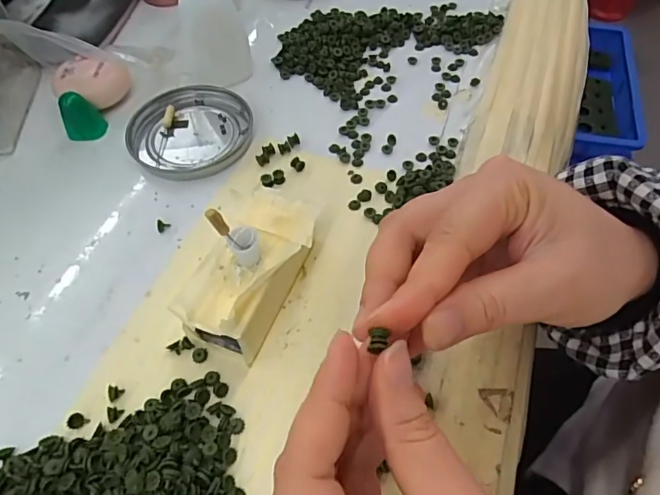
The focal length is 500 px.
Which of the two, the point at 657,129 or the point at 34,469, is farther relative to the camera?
the point at 657,129

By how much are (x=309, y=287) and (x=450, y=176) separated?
0.369 feet

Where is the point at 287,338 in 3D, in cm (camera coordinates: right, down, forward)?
(-2.1, 4.6, 25.9)

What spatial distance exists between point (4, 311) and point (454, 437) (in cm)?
23.8

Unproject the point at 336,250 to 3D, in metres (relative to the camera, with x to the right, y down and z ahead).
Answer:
(0.005, 0.002, 0.286)

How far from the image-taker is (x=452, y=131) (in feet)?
1.081

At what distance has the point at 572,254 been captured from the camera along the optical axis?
181 millimetres

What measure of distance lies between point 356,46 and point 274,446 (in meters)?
0.287

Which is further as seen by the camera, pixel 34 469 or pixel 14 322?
pixel 14 322

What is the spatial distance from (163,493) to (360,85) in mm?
276

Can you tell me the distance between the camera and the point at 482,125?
325 mm

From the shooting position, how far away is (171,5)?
0.430 m

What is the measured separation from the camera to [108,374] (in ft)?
0.830

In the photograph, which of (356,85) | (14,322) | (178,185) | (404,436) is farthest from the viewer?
(356,85)

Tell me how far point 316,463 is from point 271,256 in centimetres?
12.4

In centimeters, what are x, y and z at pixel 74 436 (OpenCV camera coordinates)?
(-11.3, 8.5, 23.7)

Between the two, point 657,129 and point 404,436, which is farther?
point 657,129

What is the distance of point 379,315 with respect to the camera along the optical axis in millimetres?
165

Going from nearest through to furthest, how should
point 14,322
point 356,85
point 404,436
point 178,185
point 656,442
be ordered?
point 404,436
point 656,442
point 14,322
point 178,185
point 356,85

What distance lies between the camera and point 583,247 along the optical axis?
0.182 metres

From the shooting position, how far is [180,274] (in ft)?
0.926

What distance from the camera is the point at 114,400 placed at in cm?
24.5

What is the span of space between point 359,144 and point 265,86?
0.302 ft
